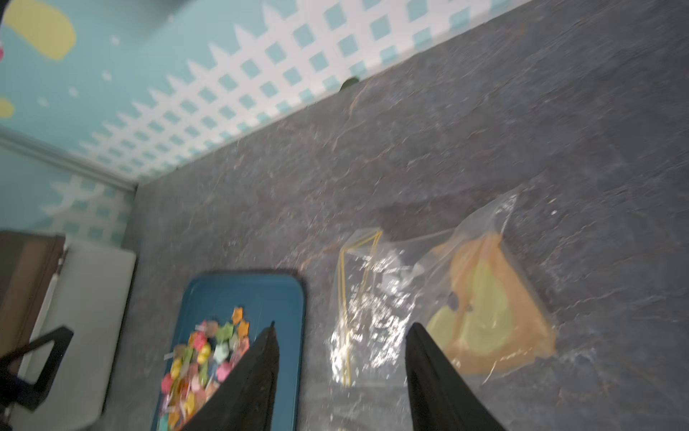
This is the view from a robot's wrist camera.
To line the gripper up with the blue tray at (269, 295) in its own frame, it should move 11.1 cm left and 19.3 cm down.
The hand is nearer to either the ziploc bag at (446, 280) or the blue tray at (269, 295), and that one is the ziploc bag.
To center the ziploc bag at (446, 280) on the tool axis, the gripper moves 12.2 cm right and 10.5 cm down.
